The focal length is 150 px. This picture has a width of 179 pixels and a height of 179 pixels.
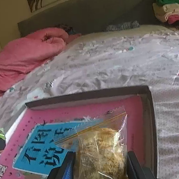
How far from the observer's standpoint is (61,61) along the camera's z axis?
0.731 meters

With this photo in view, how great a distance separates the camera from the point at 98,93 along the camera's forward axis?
289mm

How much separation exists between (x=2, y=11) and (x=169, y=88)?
10.093ft

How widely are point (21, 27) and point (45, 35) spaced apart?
1.433 m

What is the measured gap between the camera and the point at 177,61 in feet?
1.315

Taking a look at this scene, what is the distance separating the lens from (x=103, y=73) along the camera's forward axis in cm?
46.2

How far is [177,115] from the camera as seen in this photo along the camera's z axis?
0.201 metres

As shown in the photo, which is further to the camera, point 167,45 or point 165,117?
point 167,45

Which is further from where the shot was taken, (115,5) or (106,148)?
(115,5)

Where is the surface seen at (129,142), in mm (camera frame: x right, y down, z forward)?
(56, 72, 187)

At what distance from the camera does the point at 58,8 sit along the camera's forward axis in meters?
1.951

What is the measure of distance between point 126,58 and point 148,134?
0.411 meters

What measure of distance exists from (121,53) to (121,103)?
40.3cm

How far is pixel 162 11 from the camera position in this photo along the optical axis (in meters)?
1.308

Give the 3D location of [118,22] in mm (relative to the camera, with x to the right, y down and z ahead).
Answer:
(363, -907, 1768)

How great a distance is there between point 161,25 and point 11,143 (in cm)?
175.0

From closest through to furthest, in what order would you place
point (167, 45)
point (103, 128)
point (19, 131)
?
point (103, 128)
point (19, 131)
point (167, 45)

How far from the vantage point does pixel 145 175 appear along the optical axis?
0.073 metres

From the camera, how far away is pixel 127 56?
0.563 metres

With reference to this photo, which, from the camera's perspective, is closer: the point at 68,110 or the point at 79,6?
the point at 68,110

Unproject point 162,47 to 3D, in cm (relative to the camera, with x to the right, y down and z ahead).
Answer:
(32.7, -21.1, 59.7)

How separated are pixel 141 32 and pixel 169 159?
1.269m

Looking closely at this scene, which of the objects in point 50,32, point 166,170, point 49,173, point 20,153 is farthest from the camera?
point 50,32
